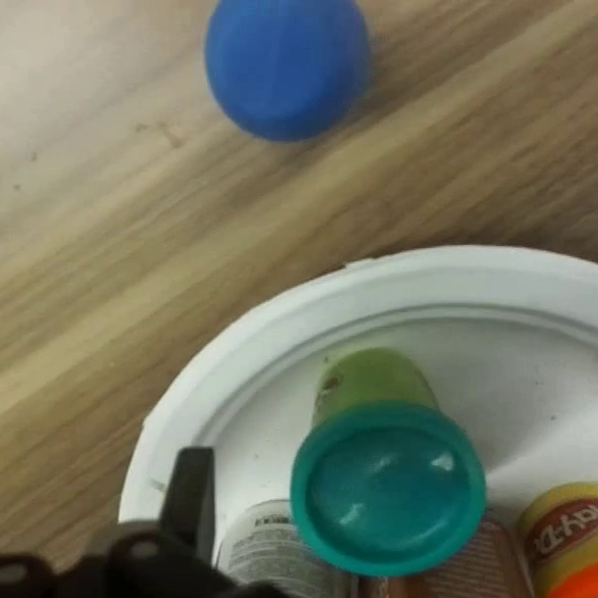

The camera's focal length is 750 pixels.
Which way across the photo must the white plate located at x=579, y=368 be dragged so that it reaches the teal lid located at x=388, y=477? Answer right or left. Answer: left
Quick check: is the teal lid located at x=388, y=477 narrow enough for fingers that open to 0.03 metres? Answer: no
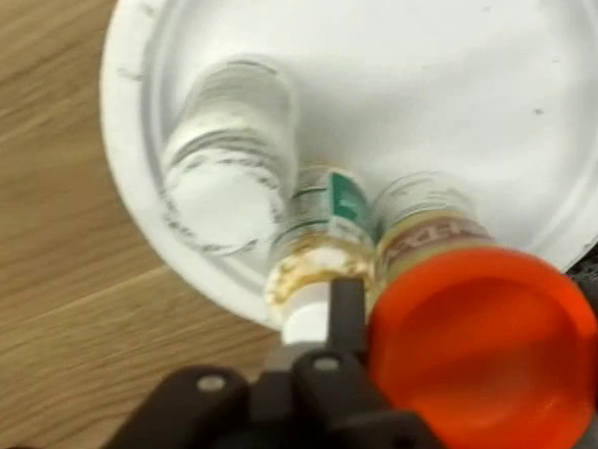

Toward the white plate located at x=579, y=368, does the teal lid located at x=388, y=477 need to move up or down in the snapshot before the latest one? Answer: up
